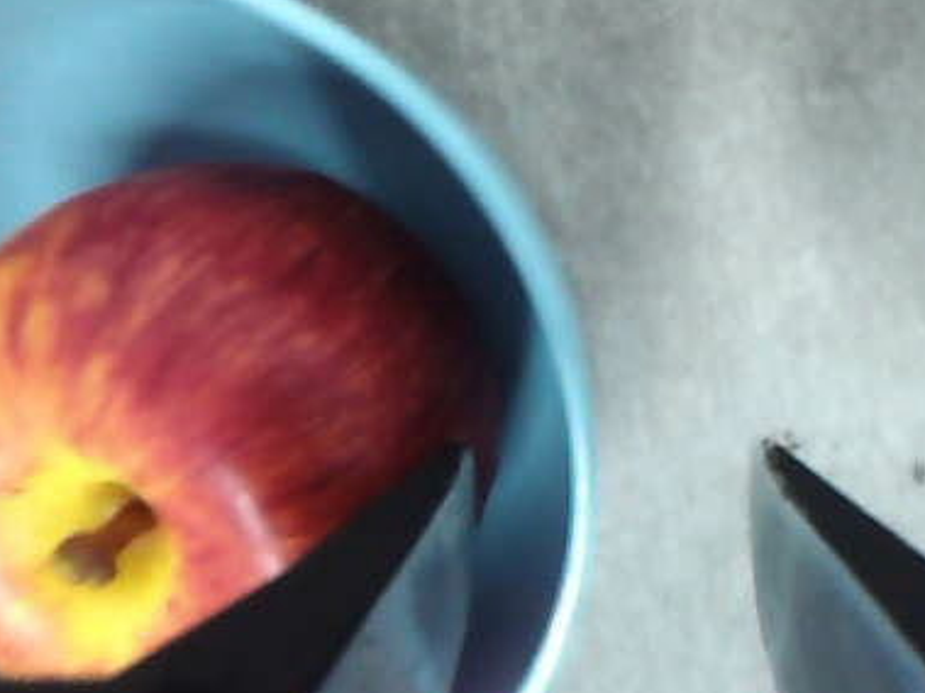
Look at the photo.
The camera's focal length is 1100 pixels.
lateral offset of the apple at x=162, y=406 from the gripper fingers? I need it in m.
0.049 m left.
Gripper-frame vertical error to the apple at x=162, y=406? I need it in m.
0.015 m up.
